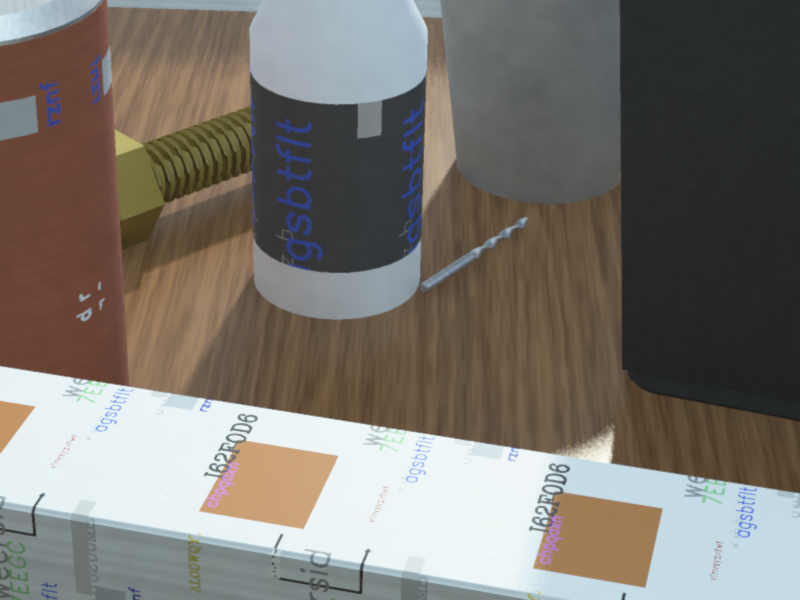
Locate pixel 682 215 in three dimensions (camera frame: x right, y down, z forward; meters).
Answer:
(0.066, -0.020, 0.455)

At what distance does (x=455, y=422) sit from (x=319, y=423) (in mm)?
162

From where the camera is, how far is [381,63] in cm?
50.6

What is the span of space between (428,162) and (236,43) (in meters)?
0.117

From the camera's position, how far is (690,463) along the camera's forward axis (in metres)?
0.485

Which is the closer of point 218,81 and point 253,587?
point 253,587

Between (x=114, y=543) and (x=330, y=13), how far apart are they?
0.724ft

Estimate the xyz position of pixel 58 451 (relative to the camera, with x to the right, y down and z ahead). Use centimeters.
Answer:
(-5.8, 2.6, 33.0)

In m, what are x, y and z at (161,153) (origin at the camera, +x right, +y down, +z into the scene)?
(-0.071, -0.044, 0.577)

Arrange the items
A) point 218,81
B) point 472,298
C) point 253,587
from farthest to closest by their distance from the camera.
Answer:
point 218,81 > point 472,298 > point 253,587

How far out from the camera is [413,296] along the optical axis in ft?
1.817

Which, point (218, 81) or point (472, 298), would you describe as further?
point (218, 81)

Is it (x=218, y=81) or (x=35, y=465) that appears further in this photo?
(x=218, y=81)

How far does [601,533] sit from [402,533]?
32mm

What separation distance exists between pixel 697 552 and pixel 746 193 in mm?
150

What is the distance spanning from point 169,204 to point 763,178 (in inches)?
8.80

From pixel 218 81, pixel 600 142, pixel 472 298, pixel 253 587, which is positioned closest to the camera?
pixel 253 587

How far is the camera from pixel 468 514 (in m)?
0.317

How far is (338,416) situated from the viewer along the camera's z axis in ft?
1.641

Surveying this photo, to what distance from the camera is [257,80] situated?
519 mm

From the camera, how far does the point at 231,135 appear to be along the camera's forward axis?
592 mm

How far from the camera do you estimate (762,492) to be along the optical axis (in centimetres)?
32.5

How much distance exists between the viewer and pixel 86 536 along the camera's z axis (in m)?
0.316
